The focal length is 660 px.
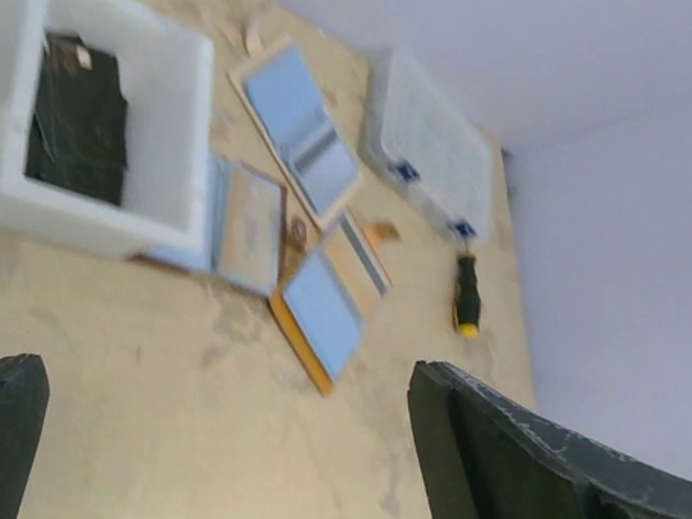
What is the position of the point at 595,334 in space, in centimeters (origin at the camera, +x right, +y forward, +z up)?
(32.6, 91.8, -10.0)

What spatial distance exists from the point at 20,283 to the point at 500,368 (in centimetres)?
62.1

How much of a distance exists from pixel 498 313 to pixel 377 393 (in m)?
0.301

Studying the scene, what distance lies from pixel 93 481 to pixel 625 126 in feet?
2.743

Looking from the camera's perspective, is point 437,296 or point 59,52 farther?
point 437,296

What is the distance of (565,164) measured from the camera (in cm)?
98.2

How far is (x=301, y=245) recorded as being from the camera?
556 millimetres

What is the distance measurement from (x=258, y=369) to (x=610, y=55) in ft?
1.814

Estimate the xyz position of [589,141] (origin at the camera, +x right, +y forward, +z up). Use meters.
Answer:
(0.336, 0.968, 0.165)

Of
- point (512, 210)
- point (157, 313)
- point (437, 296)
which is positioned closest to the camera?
point (157, 313)

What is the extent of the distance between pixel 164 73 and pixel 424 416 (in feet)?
1.140

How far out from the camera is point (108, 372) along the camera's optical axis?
39.1cm

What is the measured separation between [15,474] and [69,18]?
0.357 meters

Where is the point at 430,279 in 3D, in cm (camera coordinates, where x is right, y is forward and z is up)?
(8.9, 73.6, -2.3)

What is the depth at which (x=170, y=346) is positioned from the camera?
1.422ft

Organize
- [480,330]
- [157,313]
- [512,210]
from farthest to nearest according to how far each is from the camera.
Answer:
[512,210] → [480,330] → [157,313]

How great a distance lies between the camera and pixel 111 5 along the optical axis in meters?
0.399

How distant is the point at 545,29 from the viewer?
71.2 centimetres

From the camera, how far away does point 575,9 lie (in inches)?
26.82

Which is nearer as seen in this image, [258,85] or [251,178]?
[251,178]

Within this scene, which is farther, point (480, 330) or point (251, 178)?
point (480, 330)

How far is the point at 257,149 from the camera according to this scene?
1.777 feet

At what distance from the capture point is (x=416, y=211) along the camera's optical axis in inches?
29.04
